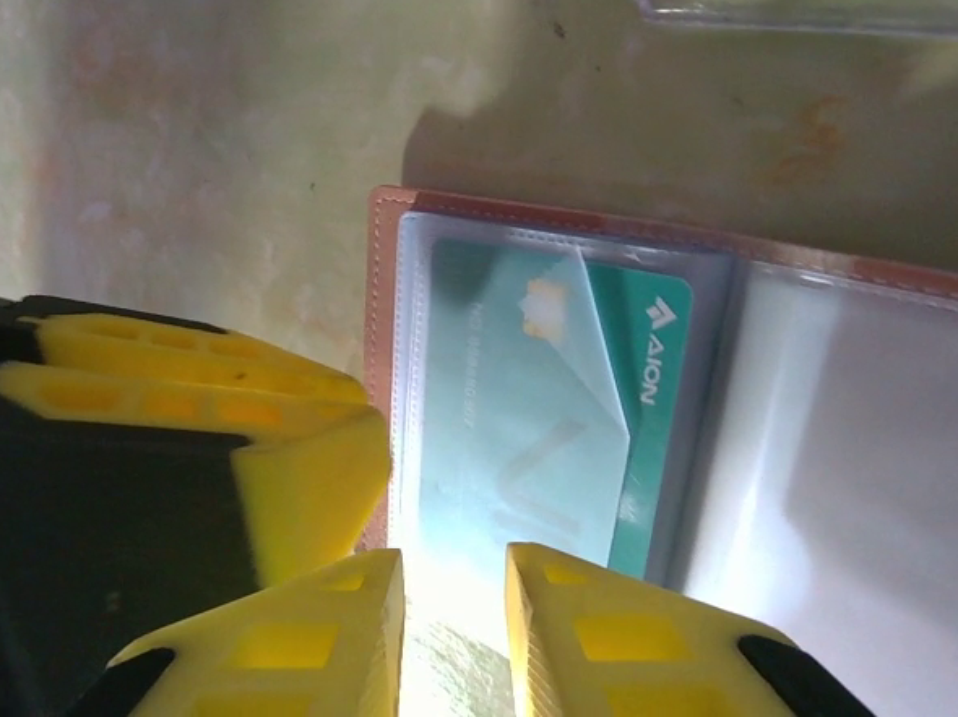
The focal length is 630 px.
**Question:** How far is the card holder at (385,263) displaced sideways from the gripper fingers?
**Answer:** left: 0.016 meters

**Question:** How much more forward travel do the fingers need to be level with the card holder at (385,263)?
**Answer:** approx. 0.084 meters

